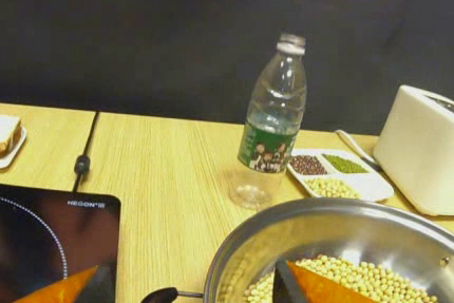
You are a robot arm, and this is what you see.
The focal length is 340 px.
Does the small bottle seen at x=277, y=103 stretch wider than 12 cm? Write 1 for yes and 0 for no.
0

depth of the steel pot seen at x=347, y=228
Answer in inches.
11.3

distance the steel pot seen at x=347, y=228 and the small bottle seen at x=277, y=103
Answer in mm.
164

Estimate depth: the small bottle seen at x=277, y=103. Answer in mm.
346

